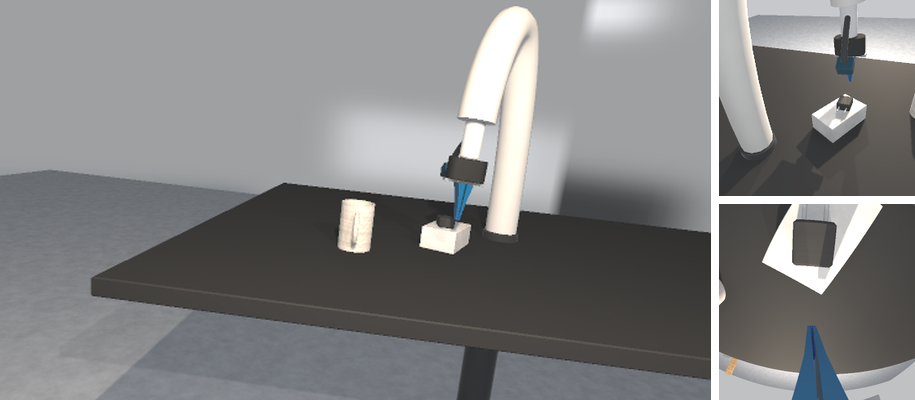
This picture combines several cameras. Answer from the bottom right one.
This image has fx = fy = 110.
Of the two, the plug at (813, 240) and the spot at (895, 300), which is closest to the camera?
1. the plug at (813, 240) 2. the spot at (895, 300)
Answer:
1
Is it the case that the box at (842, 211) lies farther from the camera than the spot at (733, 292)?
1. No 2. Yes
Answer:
1
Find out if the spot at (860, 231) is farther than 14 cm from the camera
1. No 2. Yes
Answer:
1
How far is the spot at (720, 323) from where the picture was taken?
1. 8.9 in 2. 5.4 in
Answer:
1
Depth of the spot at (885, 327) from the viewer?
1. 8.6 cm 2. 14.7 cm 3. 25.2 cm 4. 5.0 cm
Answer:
3
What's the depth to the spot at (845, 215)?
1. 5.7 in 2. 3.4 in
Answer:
2
